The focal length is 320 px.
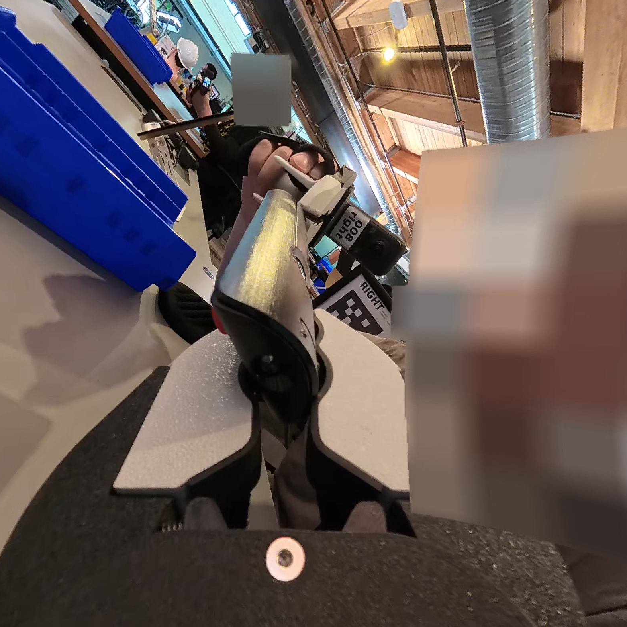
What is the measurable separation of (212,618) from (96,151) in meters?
0.60

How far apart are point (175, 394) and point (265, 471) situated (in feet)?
1.26

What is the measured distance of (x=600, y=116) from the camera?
2351 mm

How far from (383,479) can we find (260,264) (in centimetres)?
5.9

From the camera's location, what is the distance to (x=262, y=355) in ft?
0.26

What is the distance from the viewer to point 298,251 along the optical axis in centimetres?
11.5

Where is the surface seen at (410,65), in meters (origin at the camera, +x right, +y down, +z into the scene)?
(1.266, -3.359, 4.767)

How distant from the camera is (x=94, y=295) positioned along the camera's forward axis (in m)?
0.34

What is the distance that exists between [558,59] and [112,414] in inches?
163.32

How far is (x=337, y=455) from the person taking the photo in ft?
0.22

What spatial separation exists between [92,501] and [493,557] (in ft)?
0.23

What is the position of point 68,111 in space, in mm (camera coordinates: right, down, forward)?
(-341, -276, 434)

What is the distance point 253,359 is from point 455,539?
0.05 m

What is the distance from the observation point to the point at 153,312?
42.4cm

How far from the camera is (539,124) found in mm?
2595

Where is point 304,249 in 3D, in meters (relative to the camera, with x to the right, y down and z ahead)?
(-0.005, -0.024, 0.128)

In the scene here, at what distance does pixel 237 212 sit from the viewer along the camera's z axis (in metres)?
2.20

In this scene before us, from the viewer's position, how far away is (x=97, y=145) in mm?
467
